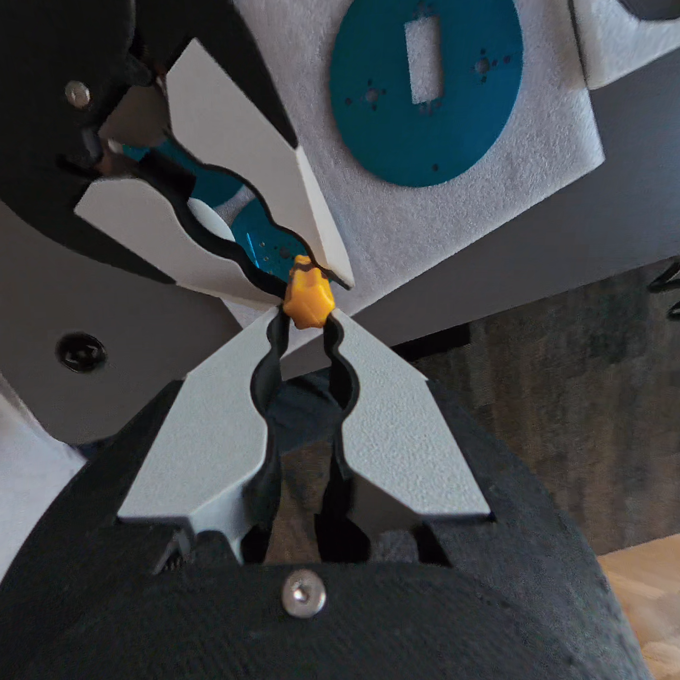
Which lies at a shorter distance from the camera: pixel (591, 515) or pixel (106, 181)? pixel (106, 181)
Of pixel (329, 437) and pixel (175, 561), which lies nearer to the camera? pixel (175, 561)
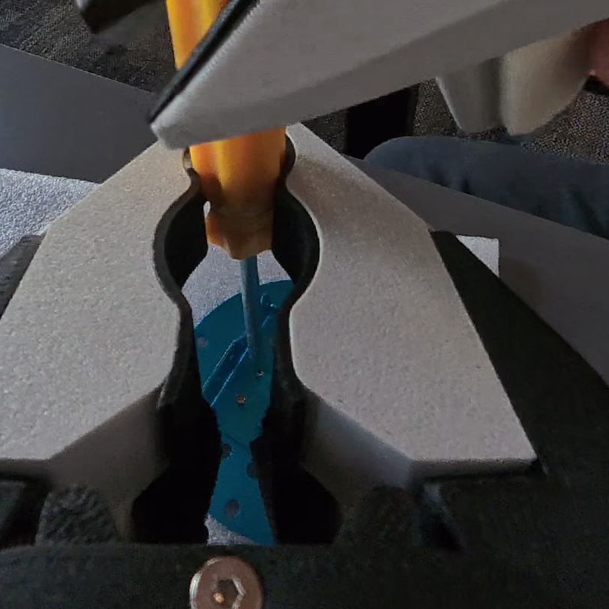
Which lies at a shorter distance from the camera: pixel (39, 253) or pixel (26, 199)? pixel (39, 253)
Of pixel (105, 602) and pixel (133, 212), which lies nearer to the camera? pixel (105, 602)
